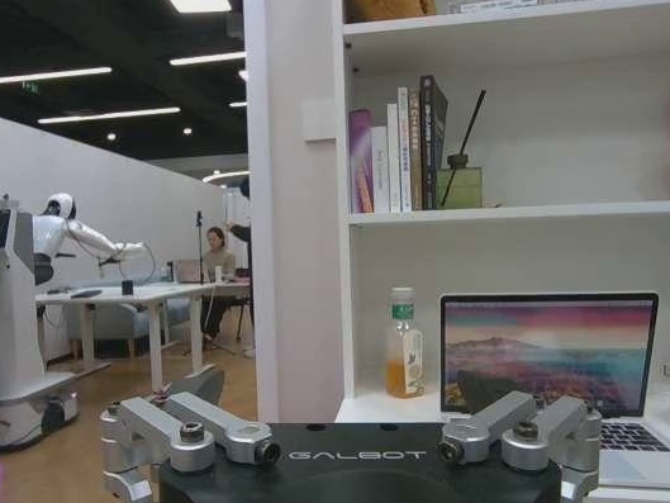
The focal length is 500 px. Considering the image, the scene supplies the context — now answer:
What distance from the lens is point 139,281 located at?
4610mm

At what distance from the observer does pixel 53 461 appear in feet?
7.971

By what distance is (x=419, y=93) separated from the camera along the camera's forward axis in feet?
3.136

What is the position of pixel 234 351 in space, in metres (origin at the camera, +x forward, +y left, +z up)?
(4.998, 1.019, -1.017)

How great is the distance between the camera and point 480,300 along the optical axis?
2.448ft

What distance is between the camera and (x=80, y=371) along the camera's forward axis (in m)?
4.189

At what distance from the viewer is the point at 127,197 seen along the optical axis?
5.780 m

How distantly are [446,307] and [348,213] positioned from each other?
27.3 centimetres

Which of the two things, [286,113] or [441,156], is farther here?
[286,113]

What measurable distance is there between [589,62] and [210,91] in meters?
6.747

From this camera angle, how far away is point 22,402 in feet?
8.386

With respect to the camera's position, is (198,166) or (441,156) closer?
(441,156)

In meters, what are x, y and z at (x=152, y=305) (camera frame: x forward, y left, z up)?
(3.381, 1.262, -0.377)

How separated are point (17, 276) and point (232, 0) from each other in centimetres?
367.9

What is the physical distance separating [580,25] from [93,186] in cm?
526.5

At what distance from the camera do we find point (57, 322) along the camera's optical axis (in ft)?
15.081

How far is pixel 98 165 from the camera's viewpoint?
17.542ft

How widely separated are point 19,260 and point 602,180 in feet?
9.096

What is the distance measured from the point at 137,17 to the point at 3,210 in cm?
430.7

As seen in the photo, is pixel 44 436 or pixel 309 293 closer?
pixel 309 293

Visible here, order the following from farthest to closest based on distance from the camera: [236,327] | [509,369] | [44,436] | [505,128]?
[236,327]
[44,436]
[505,128]
[509,369]

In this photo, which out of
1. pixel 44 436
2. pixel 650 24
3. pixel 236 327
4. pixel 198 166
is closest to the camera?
pixel 650 24

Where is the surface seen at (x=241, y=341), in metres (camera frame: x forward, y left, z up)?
(5.528, 1.055, -1.010)
